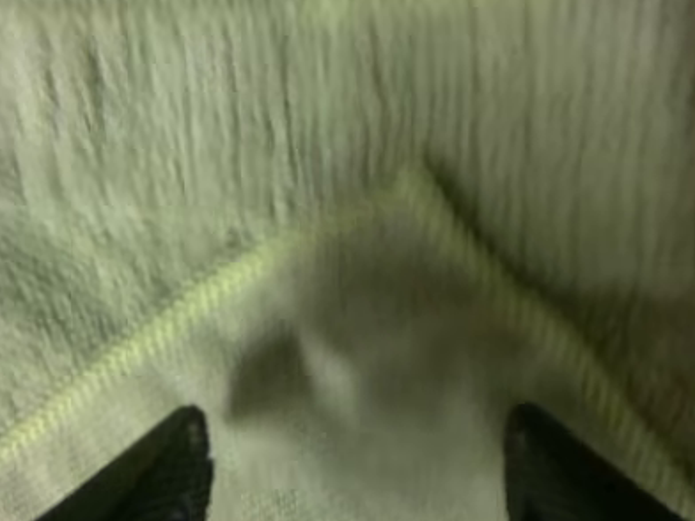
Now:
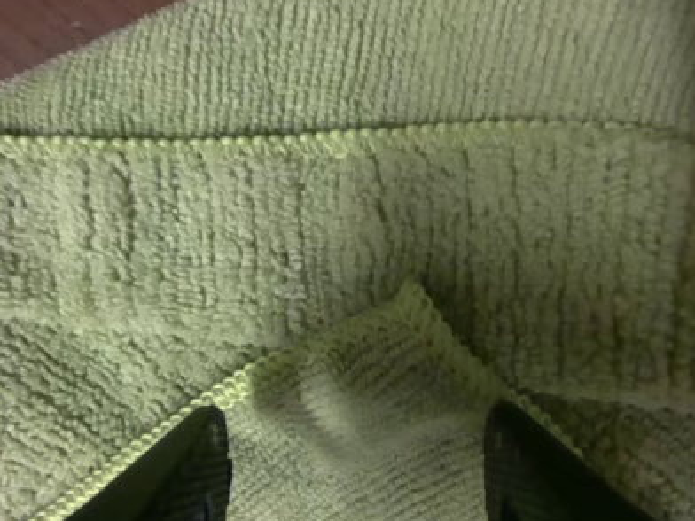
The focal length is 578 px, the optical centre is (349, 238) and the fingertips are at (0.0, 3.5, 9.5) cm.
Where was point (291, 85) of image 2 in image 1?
out of view
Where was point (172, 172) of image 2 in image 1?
[139, 29]
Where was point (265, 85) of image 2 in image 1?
out of view
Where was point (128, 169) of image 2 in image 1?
[89, 25]
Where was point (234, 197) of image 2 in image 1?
[211, 58]
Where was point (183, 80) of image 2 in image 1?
out of view
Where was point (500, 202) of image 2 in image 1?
[511, 56]
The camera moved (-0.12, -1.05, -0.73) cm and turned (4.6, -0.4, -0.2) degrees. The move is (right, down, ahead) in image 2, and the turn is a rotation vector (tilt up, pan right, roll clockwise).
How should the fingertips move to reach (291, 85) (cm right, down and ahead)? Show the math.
In image 1: out of view, so can't triangulate
Estimated depth: about 9.5 cm
Right of the camera = (x - centre x) * depth / focal length = (291 - 349) * 9.5 / 578 = -1.0 cm
Down from the camera = (y - centre y) * depth / focal length = (85 - 238) * 9.5 / 578 = -2.5 cm
Offset = (right, down, depth) - fingertips = (-1.0, -2.5, 9.5) - (0.0, 3.5, 9.5) = (-1.0, -6.0, 0.0) cm
Is that point where the fingertips would close? no
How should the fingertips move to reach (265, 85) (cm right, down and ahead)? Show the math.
In image 1: out of view, so can't triangulate
Estimated depth: about 9.6 cm
Right of the camera = (x - centre x) * depth / focal length = (265 - 349) * 9.6 / 578 = -1.4 cm
Down from the camera = (y - centre y) * depth / focal length = (85 - 238) * 9.6 / 578 = -2.5 cm
Offset = (right, down, depth) - fingertips = (-1.4, -2.5, 9.6) - (0.0, 3.5, 9.5) = (-1.4, -6.0, 0.1) cm
Is that point where the fingertips would close? no
